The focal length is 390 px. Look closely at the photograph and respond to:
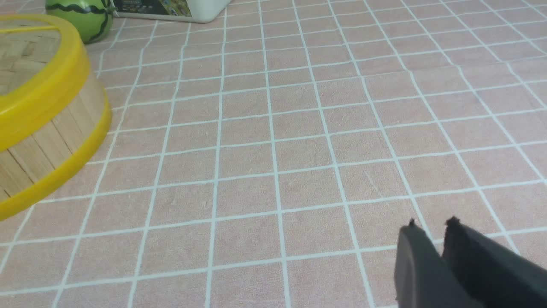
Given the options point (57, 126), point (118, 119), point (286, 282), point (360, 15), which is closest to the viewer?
point (286, 282)

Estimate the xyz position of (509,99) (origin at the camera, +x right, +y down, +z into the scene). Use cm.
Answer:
(21.3, -5.2, 35.2)

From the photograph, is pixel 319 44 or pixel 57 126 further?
pixel 319 44

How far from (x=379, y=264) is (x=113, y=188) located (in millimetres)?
221

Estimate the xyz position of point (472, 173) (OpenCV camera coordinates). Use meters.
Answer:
(0.150, 0.012, 0.295)

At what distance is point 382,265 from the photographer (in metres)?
0.249

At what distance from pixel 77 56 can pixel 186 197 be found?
0.520 feet

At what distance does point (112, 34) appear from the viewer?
555 millimetres

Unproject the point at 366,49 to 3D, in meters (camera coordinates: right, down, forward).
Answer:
(0.105, -0.124, 0.447)

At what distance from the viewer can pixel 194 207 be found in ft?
0.991

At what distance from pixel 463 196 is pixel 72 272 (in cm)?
28.2

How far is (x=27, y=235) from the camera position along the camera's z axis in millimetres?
299

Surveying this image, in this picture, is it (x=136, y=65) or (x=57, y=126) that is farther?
(x=136, y=65)

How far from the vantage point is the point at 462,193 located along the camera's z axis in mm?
282

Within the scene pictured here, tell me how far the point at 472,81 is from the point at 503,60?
0.179 feet

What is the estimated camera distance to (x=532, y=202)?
27.0cm

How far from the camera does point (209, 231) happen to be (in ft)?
0.929

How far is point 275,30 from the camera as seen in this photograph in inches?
20.02

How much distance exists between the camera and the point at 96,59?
0.504 m

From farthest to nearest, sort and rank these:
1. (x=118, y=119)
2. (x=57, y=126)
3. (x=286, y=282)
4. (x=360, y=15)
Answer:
(x=360, y=15), (x=118, y=119), (x=57, y=126), (x=286, y=282)

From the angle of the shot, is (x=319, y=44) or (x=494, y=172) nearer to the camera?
(x=494, y=172)

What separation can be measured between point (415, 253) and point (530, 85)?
13.60 inches

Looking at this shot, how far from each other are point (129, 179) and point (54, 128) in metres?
0.071
